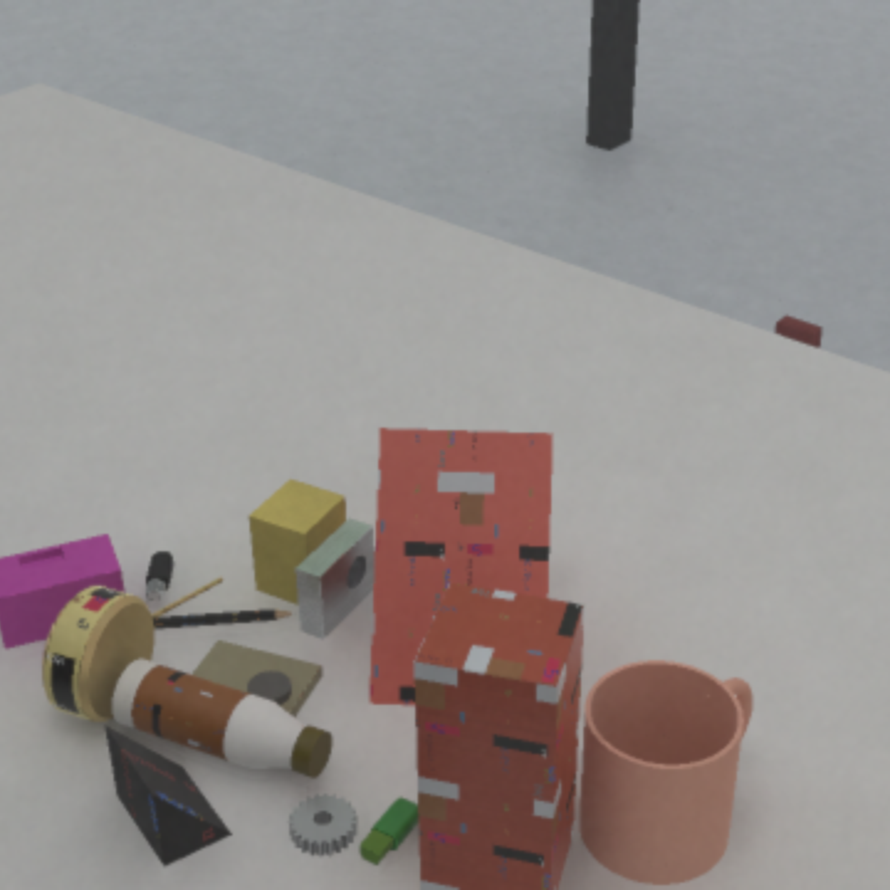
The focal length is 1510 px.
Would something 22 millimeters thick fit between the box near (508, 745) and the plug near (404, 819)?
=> No
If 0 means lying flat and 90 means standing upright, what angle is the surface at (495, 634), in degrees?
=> 0°
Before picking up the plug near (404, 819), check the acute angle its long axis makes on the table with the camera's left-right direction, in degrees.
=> 59°
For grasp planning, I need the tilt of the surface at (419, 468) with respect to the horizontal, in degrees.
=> 53°
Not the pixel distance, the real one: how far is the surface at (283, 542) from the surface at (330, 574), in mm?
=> 49 millimeters
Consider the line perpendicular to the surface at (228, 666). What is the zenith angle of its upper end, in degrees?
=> 0°
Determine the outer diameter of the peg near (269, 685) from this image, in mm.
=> 29 millimeters
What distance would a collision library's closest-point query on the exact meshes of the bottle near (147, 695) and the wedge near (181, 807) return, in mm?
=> 12 millimeters
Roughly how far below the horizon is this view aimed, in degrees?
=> 33°
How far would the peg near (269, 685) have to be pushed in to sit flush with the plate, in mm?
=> 7 millimeters
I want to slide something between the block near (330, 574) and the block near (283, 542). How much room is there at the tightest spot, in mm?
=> 8 millimeters
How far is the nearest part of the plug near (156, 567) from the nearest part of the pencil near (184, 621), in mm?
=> 22 millimeters
